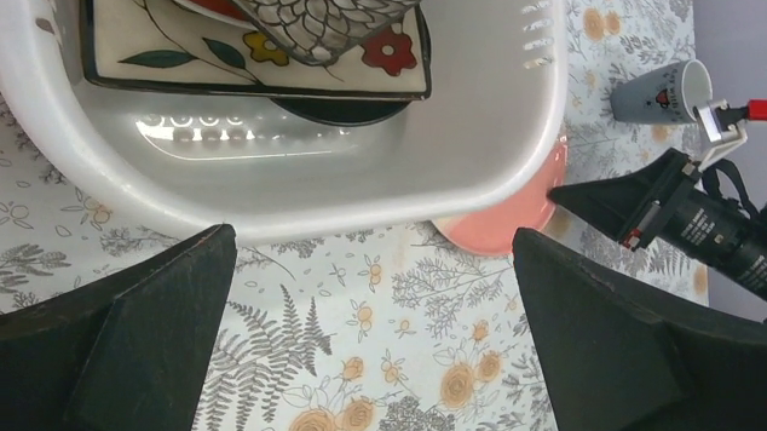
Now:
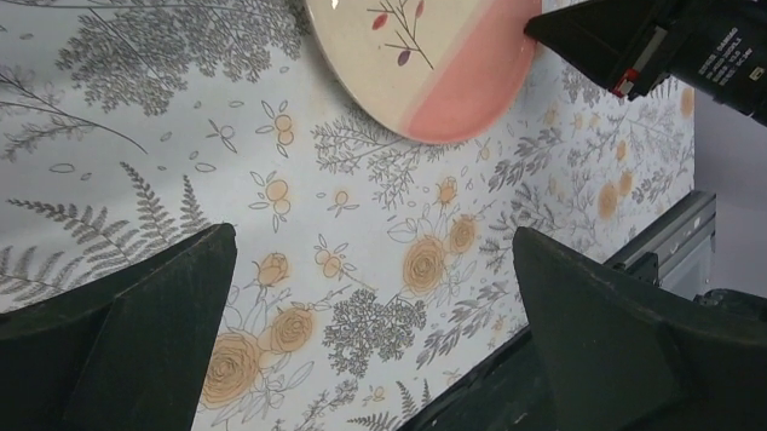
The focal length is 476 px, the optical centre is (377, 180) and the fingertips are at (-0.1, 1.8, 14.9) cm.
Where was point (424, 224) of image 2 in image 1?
[460, 353]
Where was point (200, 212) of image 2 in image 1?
[317, 321]
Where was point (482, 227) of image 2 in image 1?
[505, 363]
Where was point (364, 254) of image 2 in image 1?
[415, 369]
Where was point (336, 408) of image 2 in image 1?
out of view
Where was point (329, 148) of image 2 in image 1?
[401, 289]
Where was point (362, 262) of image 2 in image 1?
[412, 375]
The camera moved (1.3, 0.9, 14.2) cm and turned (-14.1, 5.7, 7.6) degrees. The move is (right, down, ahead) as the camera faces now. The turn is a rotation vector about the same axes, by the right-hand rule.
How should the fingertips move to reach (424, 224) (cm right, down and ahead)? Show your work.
Match in image 1: (460, 353)
Lens distortion: small
Corrected for the turn = (460, 353) rotated by (14.1, -5.7, -7.6) degrees = (422, 219)
Disparity in y = 219 − 224 = -5 px, too small to triangulate
Depth by eye ≈ 33.0 cm
Right of the camera = (x − centre x) × depth / focal length = (424 − 377) × 33.0 / 476 = 3.3 cm
Down from the camera = (y − centre y) × depth / focal length = (224 − 180) × 33.0 / 476 = 3.1 cm
Offset = (right, down, depth) − fingertips = (3.3, 3.1, 33.0) − (-0.1, 1.8, 14.9) = (3.4, 1.3, 18.1) cm
Between the fingers? no
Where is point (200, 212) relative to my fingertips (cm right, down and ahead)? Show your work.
Match in image 1: (317, 321)
Lens distortion: small
Corrected for the turn = (317, 321) rotated by (14.1, -5.7, -7.6) degrees = (283, 211)
Disparity in x = 283 − 200 = 83 px
Pixels from centre = 283 − 377 = -94 px
Depth = (focal length × move right − pixels from centre × move ahead) / disparity = (476 × 1.3 − (-94) × 14.2) / 83 = (618.8 − (-1334.8)) / 83 = 1953.6 / 83 = 23.5 cm
Right of the camera = (x − centre x) × depth / focal length = (200 − 377) × 23.5 / 476 = -8.7 cm
Down from the camera = (y − centre y) × depth / focal length = (212 − 180) × 23.5 / 476 = 1.6 cm
Offset = (right, down, depth) − fingertips = (-8.7, 1.6, 23.5) − (-0.1, 1.8, 14.9) = (-8.6, -0.2, 8.6) cm
Between the fingers? no
